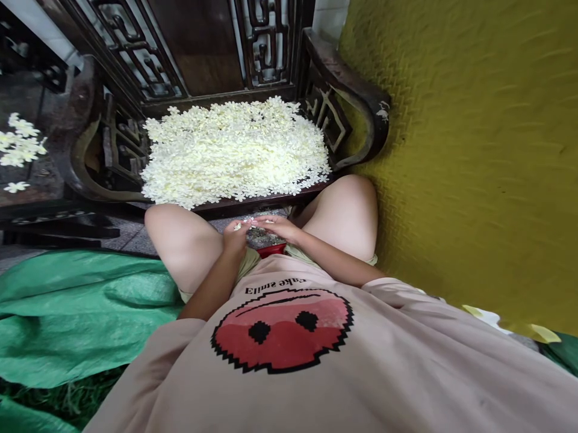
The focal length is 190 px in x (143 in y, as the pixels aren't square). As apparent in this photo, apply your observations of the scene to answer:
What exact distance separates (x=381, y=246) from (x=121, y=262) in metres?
0.76

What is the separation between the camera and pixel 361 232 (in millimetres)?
446

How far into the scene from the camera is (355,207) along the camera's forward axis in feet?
1.50

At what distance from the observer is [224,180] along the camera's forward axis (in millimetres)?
499

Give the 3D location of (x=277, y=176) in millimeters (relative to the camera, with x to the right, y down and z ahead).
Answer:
(-34, -151, 547)

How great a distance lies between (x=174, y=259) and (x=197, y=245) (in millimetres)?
59

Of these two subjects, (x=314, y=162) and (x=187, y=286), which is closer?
(x=187, y=286)

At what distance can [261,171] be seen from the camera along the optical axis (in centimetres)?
52.9

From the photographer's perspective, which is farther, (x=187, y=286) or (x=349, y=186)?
(x=349, y=186)

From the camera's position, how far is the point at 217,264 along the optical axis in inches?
14.23

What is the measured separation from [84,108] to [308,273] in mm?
651

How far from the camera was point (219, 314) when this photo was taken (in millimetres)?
273

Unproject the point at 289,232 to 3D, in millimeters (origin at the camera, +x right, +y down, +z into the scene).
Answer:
(-1, 46, 418)

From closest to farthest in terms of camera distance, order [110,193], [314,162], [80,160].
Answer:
[80,160] → [110,193] → [314,162]

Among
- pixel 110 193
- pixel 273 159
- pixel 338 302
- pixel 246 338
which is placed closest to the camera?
pixel 246 338

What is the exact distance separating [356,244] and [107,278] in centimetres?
72.8

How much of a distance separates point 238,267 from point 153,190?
37.7cm

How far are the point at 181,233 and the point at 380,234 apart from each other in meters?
0.49

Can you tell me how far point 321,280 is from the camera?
1.148 feet

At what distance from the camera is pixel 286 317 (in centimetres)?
23.3

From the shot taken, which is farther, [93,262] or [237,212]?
[237,212]

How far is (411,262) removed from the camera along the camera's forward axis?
427 millimetres

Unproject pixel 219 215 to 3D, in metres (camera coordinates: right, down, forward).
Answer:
(-0.321, -0.008, 0.845)
